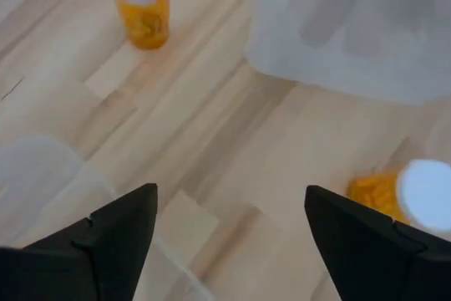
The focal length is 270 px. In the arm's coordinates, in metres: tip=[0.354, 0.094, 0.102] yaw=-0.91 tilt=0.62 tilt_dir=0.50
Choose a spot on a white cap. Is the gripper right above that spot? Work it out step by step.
White cap: at (427, 196)
Spot straight below the gripper: (209, 213)
Offset right in the picture ~ 0.129 m
Offset up in the picture ~ 0.008 m
Picture right, in the arm's axes = (cos(yaw), sin(yaw)) = (cos(-0.91), sin(-0.91)) = (0.614, -0.790)
Picture up, in the arm's axes = (-sin(yaw), cos(yaw)) = (0.790, 0.614)
Move = offset right * picture right + offset up * picture up = 0.129 * (0.614, -0.790) + 0.008 * (0.790, 0.614) = (0.086, -0.097) m
Goal = tip + move = (0.354, 0.094) + (0.086, -0.097) = (0.440, -0.003) m
Length of the move = sqrt(0.086**2 + (-0.097)**2) = 0.130 m
Lined up (within 0.02 m)? 0.130 >= 0.02, so no
